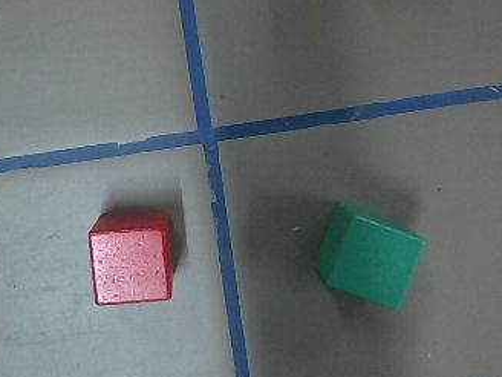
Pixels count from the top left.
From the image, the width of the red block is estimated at 2.0 inches.
